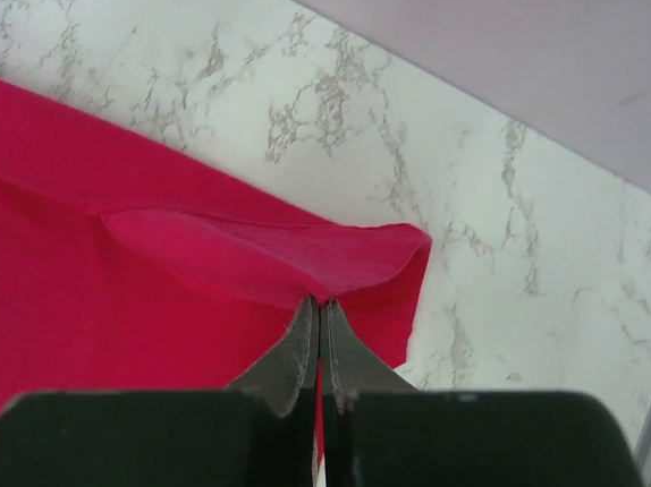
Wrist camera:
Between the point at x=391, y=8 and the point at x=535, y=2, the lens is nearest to the point at x=535, y=2.
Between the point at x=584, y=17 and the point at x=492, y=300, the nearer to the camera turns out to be the point at x=584, y=17.
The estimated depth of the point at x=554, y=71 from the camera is 32 cm.
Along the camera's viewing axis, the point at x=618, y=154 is 36 cm out.
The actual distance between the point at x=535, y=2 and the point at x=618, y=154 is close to 16 cm.
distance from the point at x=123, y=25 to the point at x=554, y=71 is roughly 34 cm
